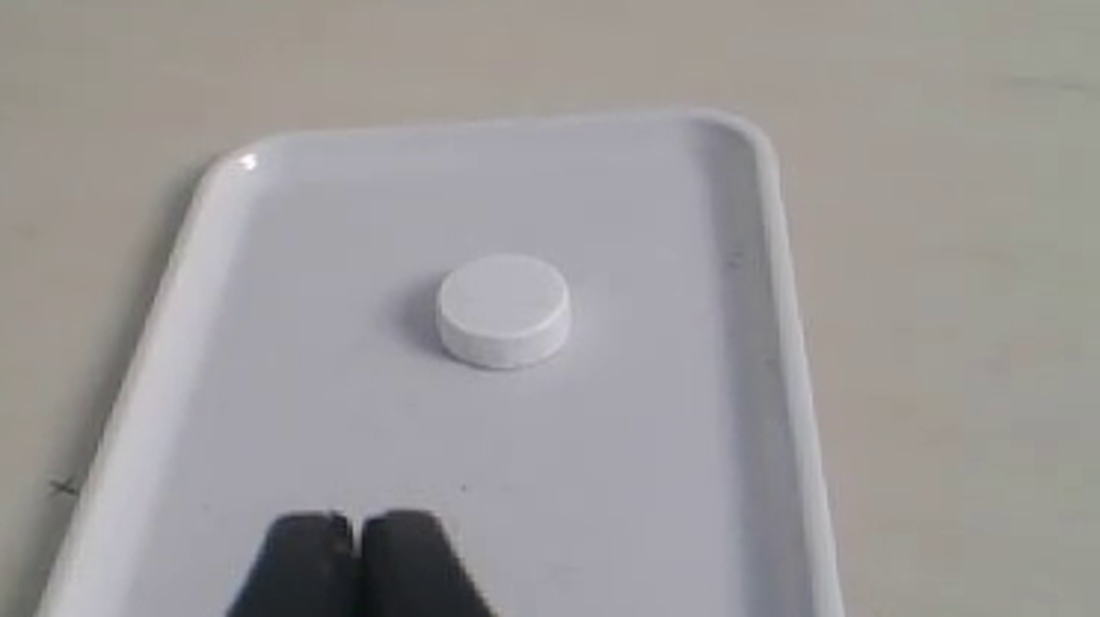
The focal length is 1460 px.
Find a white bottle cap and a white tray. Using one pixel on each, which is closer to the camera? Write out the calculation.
White bottle cap: pixel (508, 301), depth ≈ 43.7 cm
White tray: pixel (627, 493), depth ≈ 38.8 cm
Compare the depths: 38.8 < 43.7
Closer: white tray
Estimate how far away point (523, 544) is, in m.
0.382
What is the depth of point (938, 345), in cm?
41.7
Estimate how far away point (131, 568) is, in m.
0.397
